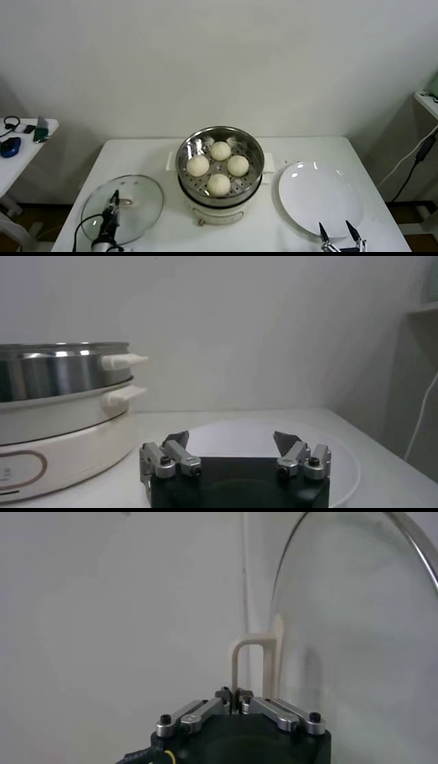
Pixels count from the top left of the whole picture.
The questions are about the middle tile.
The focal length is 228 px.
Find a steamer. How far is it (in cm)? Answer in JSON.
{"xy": [61, 420], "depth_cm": 32.0}
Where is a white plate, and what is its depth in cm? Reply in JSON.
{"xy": [226, 435], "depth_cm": 48.5}
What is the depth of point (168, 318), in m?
0.670
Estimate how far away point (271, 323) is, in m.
0.642
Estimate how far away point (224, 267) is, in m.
0.620
